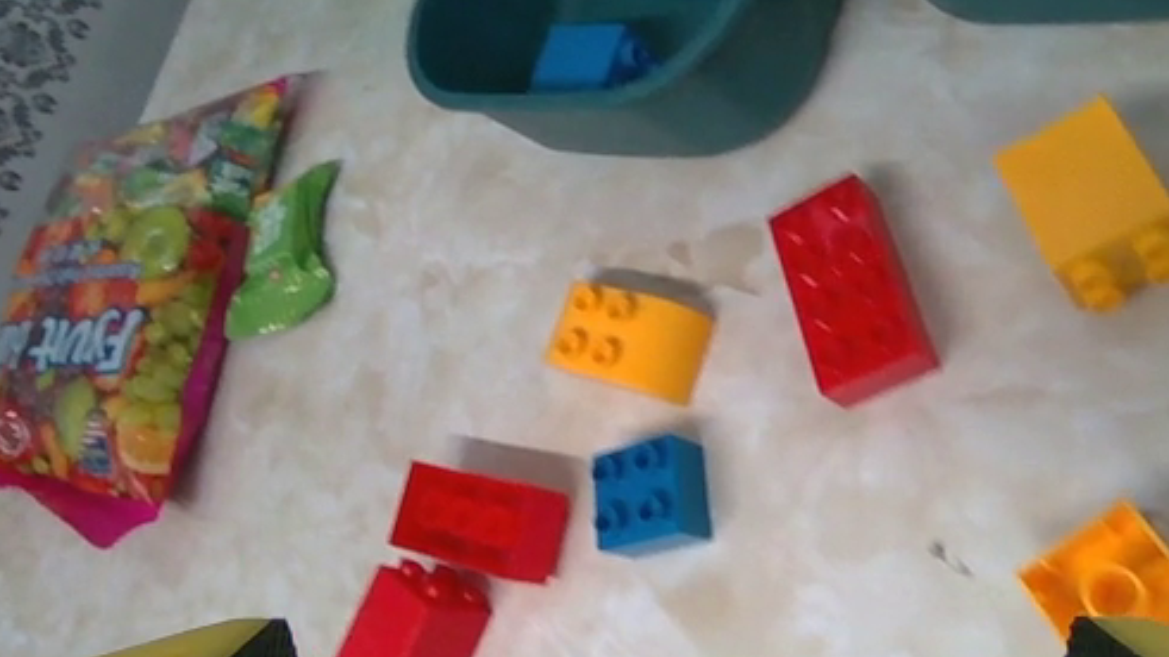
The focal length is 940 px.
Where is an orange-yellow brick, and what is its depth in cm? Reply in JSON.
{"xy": [1115, 570], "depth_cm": 20.8}
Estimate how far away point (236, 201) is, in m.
0.491
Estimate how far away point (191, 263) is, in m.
0.470
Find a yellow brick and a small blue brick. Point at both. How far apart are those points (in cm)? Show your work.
Yellow brick: pixel (1098, 213), depth ~ 22.7 cm
Small blue brick: pixel (648, 482), depth ~ 29.0 cm
Gap across the image ~ 13.5 cm
Depth gap = 29.0 - 22.7 = 6.3 cm
Distance = sqrt(gap across the image**2 + depth gap**2) = sqrt(13.5**2 + 6.3**2) = 14.9 cm
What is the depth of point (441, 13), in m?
0.371
